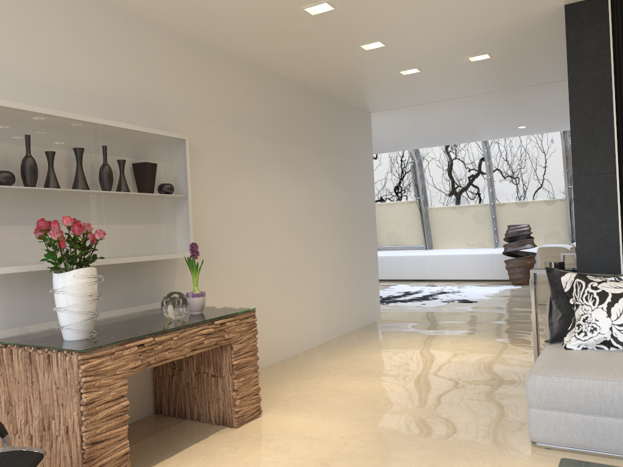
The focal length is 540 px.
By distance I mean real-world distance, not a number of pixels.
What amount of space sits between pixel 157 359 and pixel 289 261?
8.99 ft

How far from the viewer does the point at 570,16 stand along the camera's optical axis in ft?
13.4

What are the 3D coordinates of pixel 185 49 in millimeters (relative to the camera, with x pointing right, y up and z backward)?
(-1018, 1484, -4350)

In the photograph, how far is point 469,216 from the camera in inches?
484

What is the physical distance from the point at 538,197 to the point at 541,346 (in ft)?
26.1

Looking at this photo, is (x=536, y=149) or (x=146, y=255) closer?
(x=146, y=255)

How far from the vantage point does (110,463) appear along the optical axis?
2.65m

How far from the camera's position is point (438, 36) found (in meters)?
4.68

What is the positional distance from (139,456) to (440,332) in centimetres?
412

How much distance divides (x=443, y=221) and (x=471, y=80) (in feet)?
22.2

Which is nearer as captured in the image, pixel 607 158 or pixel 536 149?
pixel 607 158

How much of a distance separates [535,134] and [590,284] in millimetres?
8435

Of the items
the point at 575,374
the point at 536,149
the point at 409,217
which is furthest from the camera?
the point at 409,217

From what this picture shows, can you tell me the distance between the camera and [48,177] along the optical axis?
3.08m

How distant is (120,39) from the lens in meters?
3.78

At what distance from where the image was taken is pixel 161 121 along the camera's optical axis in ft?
13.4

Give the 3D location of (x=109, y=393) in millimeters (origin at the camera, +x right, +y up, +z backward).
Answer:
(-998, -788, -2661)

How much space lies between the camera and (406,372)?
4.70 metres

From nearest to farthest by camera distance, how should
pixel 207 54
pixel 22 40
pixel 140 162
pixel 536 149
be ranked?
pixel 22 40 → pixel 140 162 → pixel 207 54 → pixel 536 149

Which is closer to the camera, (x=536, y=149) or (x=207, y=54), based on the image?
(x=207, y=54)

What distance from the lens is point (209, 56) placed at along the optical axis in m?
4.61

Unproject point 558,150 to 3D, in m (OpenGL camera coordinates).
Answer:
(5.06, 1.70, -11.06)

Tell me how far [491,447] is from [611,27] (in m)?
3.11
